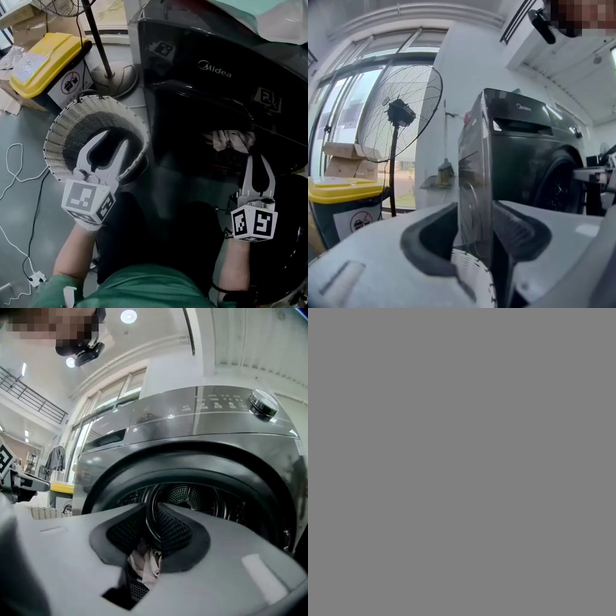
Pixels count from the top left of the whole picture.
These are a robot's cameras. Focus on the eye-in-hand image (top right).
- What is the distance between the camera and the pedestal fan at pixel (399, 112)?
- 24.2 in.
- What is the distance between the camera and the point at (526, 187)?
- 7.4 in.
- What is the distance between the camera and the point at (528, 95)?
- 51.8 in.
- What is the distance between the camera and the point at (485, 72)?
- 46.9 in.
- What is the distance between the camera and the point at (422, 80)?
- 53.0 in.
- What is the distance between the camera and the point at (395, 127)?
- 25.5 in.
